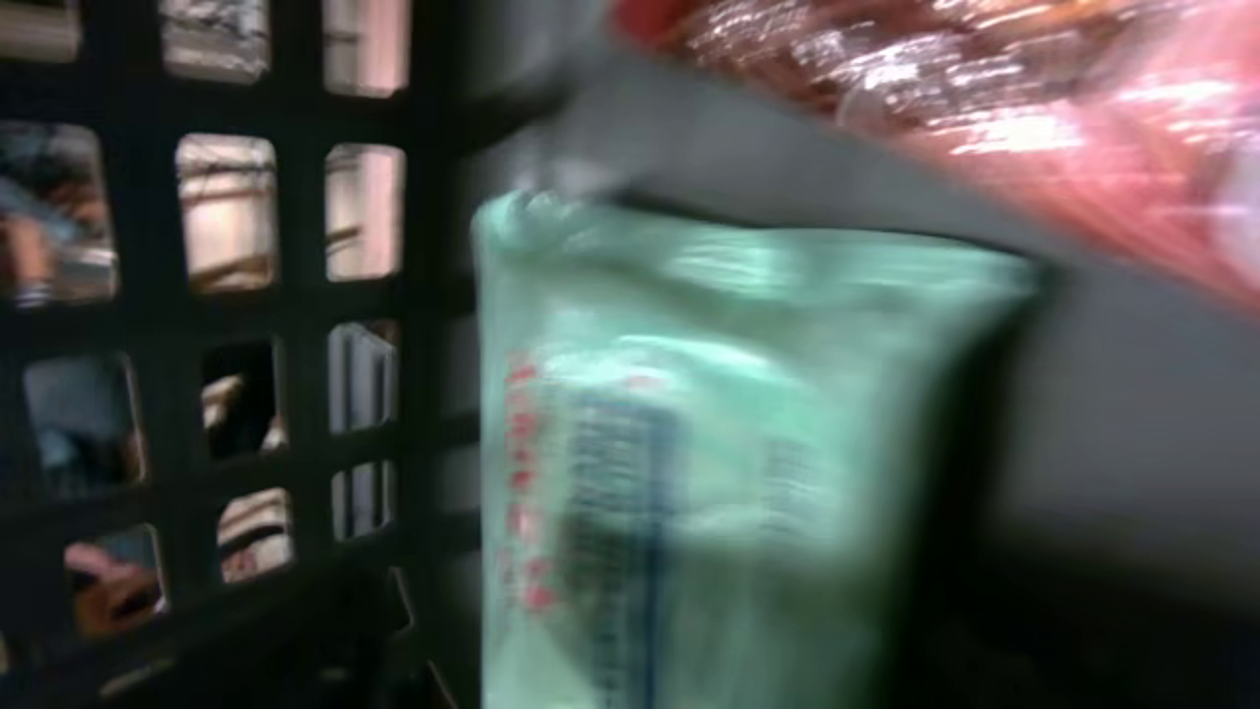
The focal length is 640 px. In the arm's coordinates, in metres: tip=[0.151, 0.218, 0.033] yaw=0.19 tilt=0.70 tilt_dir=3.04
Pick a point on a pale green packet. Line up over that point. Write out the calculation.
Pale green packet: at (715, 361)
Going straight down, the gripper lands at: (627, 581)
Offset right in the image ≈ 0.013 m
Offset up in the image ≈ 0.036 m
Image right, in the arm's axes = (cos(yaw), sin(yaw)) = (cos(0.19), sin(0.19)) = (0.982, 0.189)
Image up, in the arm's axes = (-sin(yaw), cos(yaw)) = (-0.189, 0.982)
Move = offset right × image right + offset up × image up = 0.013 × (0.982, 0.189) + 0.036 × (-0.189, 0.982) = (0.006, 0.038) m
Target = tip + move = (0.151, 0.218) + (0.006, 0.038) = (0.157, 0.256) m
Length of the move = √(0.006² + 0.038²) = 0.038 m
Lined up to begin with (within 0.02 m)? 0.038 ≥ 0.02, so no
